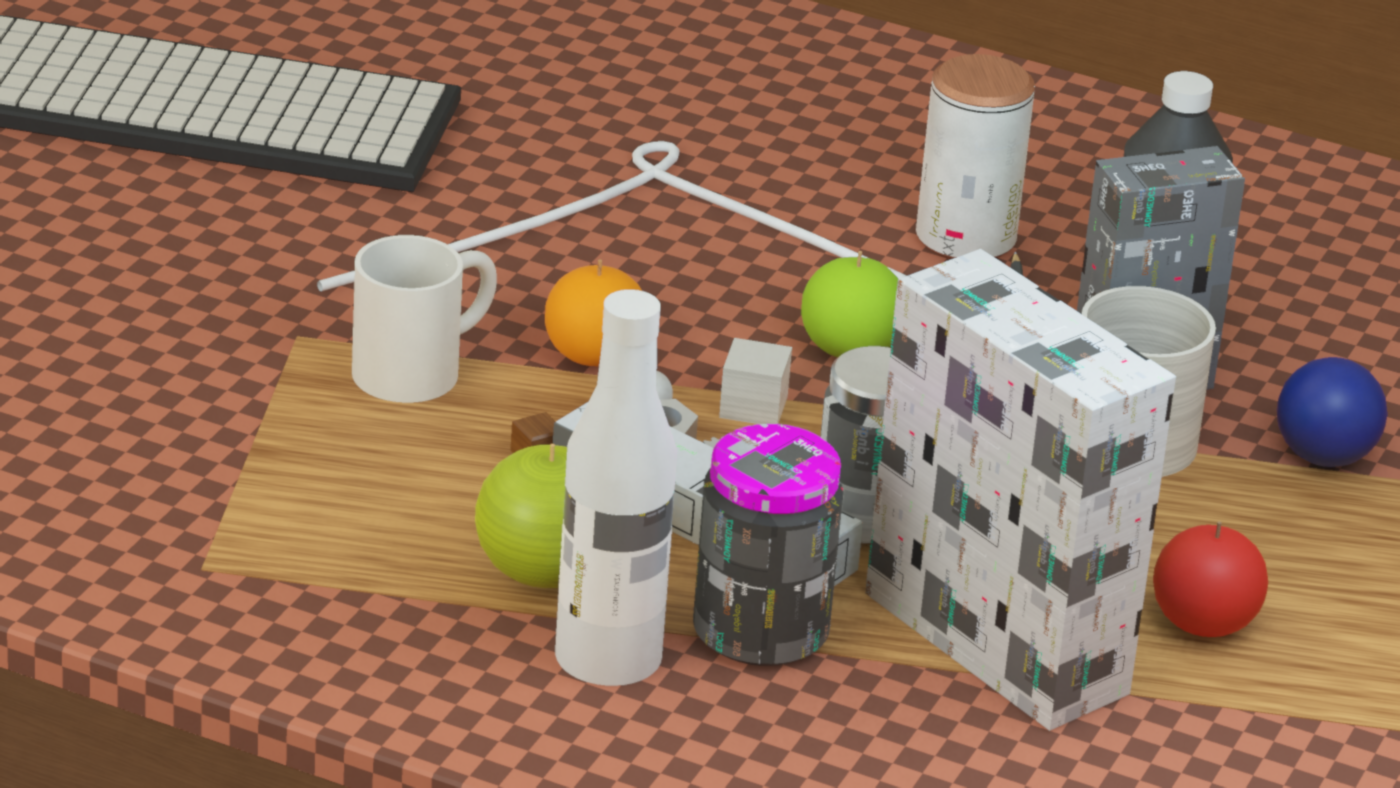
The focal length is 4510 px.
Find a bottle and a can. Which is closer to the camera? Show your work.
Bottle: pixel (618, 508), depth ≈ 245.1 cm
Can: pixel (975, 156), depth ≈ 288.5 cm
Compare the depths: 245.1 < 288.5
Closer: bottle
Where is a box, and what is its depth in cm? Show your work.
Location: (1017, 486)
Opposite edges: (985, 682), (1042, 289)
Apparent size = √((1042 − 985)² + (682 − 289)²) = 397 px
Physical size ≈ 22.7 cm
Depth = focal length × physical size ÷ apparent size = 4510 × 22.7 ÷ 397 = 257.9 cm
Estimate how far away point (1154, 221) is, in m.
2.73
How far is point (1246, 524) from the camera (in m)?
2.69
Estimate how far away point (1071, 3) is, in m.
5.31
